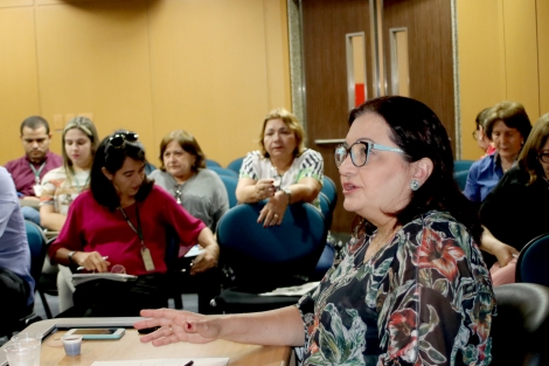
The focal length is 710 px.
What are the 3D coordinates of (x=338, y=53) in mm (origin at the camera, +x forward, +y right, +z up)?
(6865, 609, 1243)

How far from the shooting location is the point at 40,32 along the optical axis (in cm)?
744

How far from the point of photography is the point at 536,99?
5.43 meters

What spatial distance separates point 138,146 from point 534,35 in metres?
3.47

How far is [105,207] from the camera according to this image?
3323 millimetres

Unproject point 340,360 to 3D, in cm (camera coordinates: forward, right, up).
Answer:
(144, 13, -36)

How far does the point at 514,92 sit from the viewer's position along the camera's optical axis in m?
5.76

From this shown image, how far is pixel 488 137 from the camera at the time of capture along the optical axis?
4308mm

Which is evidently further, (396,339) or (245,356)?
(245,356)

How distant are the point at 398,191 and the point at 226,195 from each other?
308cm

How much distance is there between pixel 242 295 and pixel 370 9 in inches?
157

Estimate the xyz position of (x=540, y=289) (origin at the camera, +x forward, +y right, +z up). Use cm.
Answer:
(142, 53, -21)

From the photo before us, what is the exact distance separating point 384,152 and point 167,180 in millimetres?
3217

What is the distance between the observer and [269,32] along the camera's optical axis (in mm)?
7125

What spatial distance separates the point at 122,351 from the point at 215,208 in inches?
108

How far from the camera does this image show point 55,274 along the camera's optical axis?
4382mm

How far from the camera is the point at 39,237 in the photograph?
352cm

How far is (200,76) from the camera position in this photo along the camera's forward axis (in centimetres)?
731

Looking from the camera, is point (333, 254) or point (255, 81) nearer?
point (333, 254)

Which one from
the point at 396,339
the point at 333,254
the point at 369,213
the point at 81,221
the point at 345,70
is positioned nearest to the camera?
the point at 396,339

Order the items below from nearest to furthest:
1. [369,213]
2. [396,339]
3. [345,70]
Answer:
[396,339]
[369,213]
[345,70]

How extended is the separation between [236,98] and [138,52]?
1.15 m

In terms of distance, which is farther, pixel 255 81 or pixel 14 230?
pixel 255 81
